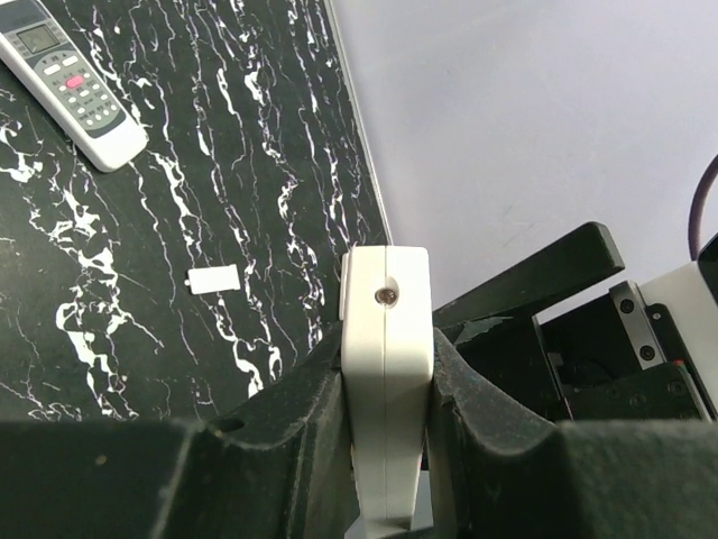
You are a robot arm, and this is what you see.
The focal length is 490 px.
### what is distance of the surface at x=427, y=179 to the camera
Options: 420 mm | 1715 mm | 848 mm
848 mm

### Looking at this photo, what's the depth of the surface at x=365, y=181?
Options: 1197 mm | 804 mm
804 mm

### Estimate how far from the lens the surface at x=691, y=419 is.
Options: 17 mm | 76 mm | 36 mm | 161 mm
161 mm

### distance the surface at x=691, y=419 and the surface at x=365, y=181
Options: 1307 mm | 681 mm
681 mm

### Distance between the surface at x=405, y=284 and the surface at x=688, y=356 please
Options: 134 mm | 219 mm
134 mm

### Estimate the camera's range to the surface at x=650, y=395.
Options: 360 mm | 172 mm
172 mm

